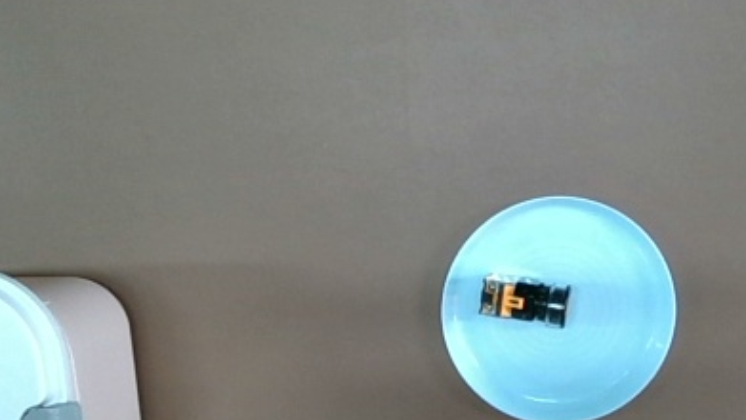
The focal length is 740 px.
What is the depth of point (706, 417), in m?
0.615
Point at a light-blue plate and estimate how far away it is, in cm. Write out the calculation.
Pixel: (546, 375)
Endpoints: (478, 391), (640, 229)
Apparent span = sqrt((640 - 478)**2 + (391 - 229)**2) = 229 px
Actual span ~ 18.4 cm
Distance from the camera = focal length * actual span / apparent span = 740 * 18.4 / 229 = 59.5 cm
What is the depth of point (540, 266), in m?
0.597
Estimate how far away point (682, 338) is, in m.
0.605
